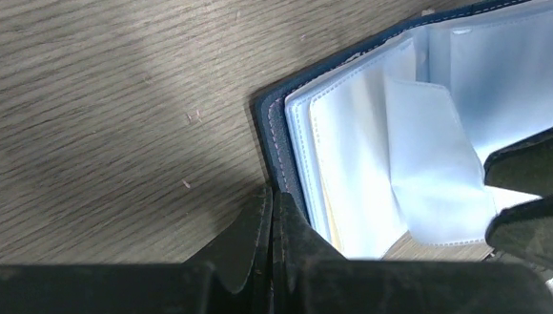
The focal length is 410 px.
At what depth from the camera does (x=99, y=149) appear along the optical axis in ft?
0.369

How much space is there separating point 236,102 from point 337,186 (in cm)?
5.4

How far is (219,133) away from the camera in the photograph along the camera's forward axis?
13.2cm

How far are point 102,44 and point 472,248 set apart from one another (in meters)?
0.253

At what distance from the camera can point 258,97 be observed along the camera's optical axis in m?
0.135

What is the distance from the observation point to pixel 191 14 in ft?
0.371

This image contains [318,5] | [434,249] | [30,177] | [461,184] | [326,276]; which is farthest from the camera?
[434,249]

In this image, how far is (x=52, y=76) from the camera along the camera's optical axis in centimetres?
10.0

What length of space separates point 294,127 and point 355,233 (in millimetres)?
61

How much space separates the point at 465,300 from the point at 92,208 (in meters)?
0.108

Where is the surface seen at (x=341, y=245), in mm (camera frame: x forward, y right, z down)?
(172, 27, 37)

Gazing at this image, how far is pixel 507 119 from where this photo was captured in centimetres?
17.9

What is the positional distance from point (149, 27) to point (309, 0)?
2.11 inches

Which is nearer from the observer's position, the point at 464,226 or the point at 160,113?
the point at 160,113

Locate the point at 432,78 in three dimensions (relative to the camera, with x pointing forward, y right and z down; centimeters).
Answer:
(17.1, 6.5, -3.3)

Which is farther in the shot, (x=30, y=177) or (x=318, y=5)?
(x=318, y=5)

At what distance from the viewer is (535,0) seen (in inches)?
6.47

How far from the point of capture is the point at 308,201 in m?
0.154

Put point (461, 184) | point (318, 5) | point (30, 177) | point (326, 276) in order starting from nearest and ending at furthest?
point (326, 276) → point (30, 177) → point (318, 5) → point (461, 184)

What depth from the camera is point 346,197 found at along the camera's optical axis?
164 mm

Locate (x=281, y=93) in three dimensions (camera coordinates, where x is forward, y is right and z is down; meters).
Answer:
(0.136, 0.002, -0.021)

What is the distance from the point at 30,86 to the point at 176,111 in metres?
0.038
